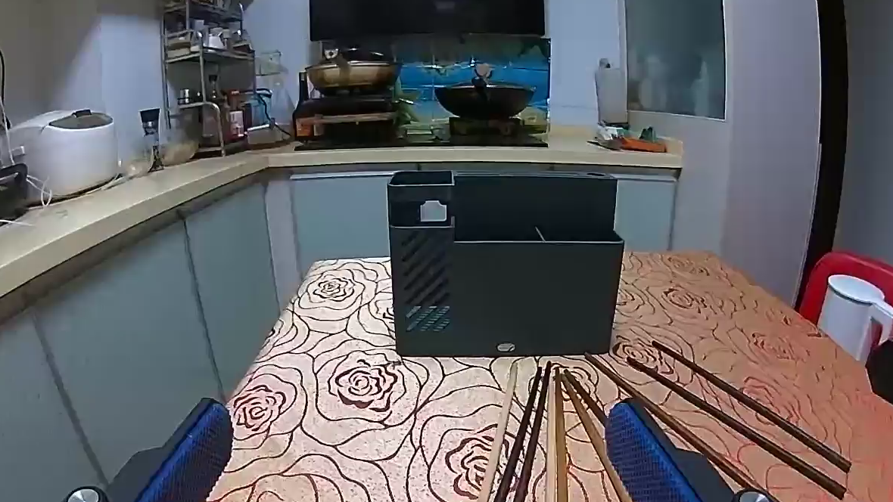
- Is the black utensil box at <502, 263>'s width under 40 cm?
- Yes.
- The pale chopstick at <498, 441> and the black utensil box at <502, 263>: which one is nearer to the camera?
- The pale chopstick.
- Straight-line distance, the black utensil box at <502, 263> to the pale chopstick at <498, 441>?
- ~15.2 cm.
